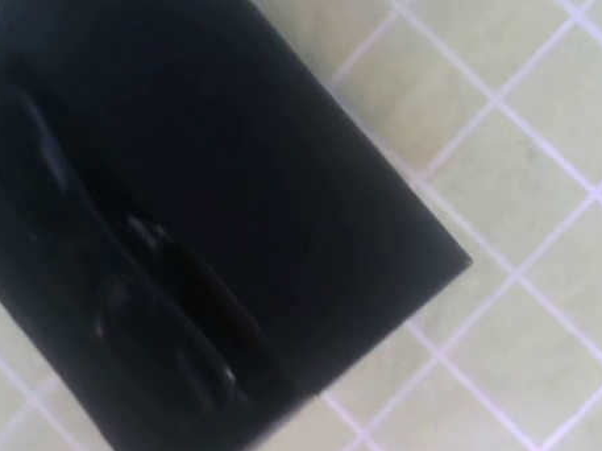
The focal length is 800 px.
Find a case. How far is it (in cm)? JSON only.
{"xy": [278, 158], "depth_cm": 24.5}
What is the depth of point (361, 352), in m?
0.25
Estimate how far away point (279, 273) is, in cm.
24.9
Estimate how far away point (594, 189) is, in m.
0.28
